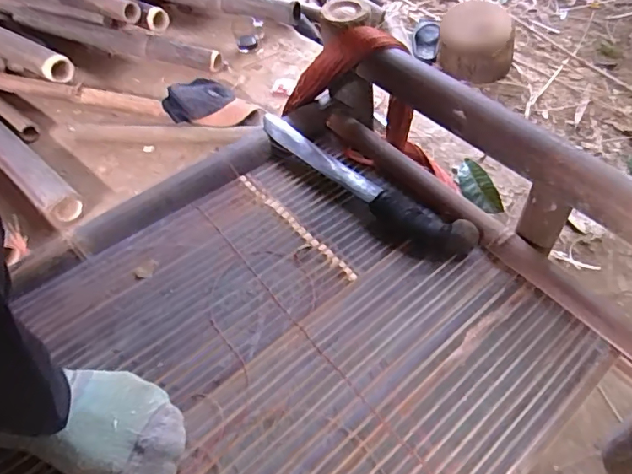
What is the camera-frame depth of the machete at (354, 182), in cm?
68.6
